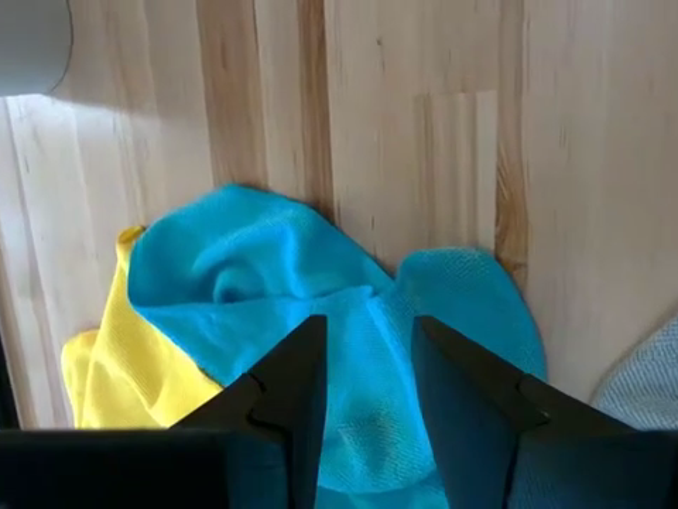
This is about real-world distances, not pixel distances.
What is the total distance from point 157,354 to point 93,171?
0.150 meters

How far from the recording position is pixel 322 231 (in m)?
0.254

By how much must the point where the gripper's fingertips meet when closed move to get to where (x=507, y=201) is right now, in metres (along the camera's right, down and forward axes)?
(0.070, -0.045, 0.106)

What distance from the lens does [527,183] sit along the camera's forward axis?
0.689 ft

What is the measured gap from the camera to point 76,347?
38.3 centimetres

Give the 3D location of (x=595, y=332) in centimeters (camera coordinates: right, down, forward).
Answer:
(11.8, 3.6, 20.9)

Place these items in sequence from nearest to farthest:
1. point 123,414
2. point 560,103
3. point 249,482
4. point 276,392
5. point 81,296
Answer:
point 249,482 < point 276,392 < point 560,103 < point 123,414 < point 81,296

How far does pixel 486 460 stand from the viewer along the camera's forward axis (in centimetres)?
6.8

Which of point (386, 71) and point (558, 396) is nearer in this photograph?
point (558, 396)

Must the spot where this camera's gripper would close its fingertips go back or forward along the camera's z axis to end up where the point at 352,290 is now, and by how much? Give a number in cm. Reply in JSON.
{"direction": "forward", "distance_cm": 13.6}

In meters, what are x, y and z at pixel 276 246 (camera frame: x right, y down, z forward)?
(-0.037, -0.005, 0.271)

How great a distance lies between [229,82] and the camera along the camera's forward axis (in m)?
0.276

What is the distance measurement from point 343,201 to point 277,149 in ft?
0.172

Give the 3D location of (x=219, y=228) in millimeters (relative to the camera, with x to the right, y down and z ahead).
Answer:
(-76, -17, 289)

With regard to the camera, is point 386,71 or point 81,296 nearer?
point 386,71

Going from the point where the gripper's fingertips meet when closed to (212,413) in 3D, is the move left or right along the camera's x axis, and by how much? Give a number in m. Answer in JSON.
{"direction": "left", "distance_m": 0.026}

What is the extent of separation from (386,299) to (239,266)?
0.412 feet

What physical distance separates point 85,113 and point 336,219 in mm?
224

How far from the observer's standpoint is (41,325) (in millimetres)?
429

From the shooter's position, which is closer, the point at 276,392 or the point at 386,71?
the point at 276,392

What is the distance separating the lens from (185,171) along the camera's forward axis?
30.7 cm

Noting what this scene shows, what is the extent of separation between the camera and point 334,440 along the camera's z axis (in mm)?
252

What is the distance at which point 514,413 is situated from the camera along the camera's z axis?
6.2cm

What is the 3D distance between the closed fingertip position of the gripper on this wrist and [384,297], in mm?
91

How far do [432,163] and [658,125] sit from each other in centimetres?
9.4

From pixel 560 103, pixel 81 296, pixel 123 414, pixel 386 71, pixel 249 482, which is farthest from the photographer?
pixel 81 296

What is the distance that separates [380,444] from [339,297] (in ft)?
0.269
